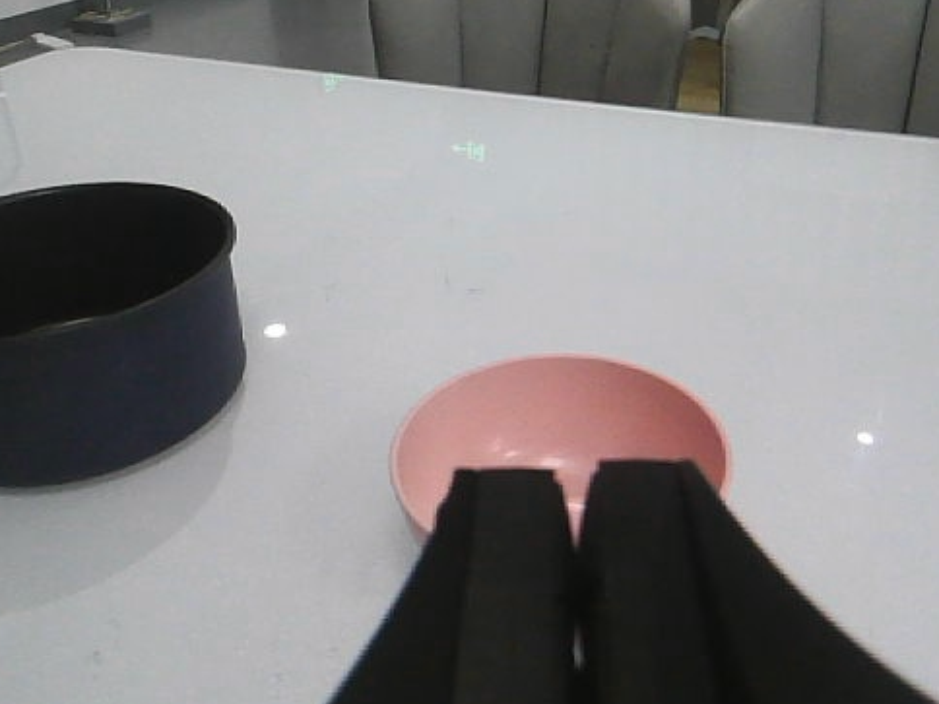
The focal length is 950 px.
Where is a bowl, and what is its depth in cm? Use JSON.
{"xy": [565, 414], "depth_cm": 44.1}
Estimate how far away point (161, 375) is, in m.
0.45
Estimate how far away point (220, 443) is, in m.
0.48
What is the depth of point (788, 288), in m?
0.62
